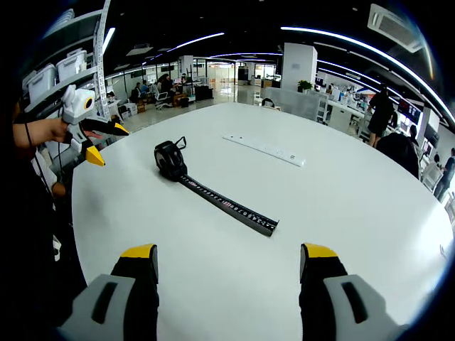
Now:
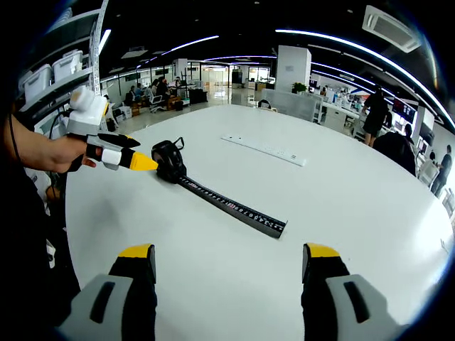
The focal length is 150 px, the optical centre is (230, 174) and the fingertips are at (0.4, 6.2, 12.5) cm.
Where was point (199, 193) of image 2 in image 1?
[198, 191]
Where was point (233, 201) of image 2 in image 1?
[229, 199]
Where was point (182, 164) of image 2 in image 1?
[183, 163]
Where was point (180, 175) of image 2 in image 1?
[181, 173]
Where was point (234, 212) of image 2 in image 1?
[230, 210]
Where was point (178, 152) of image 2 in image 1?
[179, 152]
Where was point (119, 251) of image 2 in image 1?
[122, 251]
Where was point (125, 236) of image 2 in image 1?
[128, 234]
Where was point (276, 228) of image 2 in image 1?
[268, 227]
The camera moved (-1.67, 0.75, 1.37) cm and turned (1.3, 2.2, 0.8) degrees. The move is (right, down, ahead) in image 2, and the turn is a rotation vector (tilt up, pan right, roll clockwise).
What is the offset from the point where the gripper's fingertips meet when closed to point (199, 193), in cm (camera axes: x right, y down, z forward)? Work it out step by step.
Same point in image 1: (198, 191)
Lens distortion: small
Corrected for the turn = (198, 191) rotated by (-1.3, -2.2, -0.8) degrees = (192, 195)
Disparity in x = 192 - 199 = -7 px, too small to triangulate
Depth ≈ 29.4 cm
Right of the camera = (x - centre x) · depth / focal length = (199 - 230) · 29.4 / 150 = -6.1 cm
Down from the camera = (y - centre y) · depth / focal length = (193 - 174) · 29.4 / 150 = 3.7 cm
From the fingertips = (right, down, depth) - fingertips = (-6.1, 3.7, 29.4) - (0.4, 6.2, 12.5) = (-6.5, -2.5, 16.9) cm
Between the fingers? no
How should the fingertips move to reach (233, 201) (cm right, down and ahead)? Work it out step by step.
Same point in image 1: (229, 199)
Lens distortion: small
Corrected for the turn = (229, 199) rotated by (-1.3, -2.2, -0.8) degrees = (224, 203)
Disparity in x = 224 - 233 = -9 px, too small to triangulate
Depth ≈ 27.6 cm
Right of the camera = (x - centre x) · depth / focal length = (233 - 230) · 27.6 / 150 = 0.6 cm
Down from the camera = (y - centre y) · depth / focal length = (201 - 174) · 27.6 / 150 = 5.0 cm
From the fingertips = (right, down, depth) - fingertips = (0.6, 5.0, 27.6) - (0.4, 6.2, 12.5) = (0.2, -1.2, 15.1) cm
Between the fingers? no
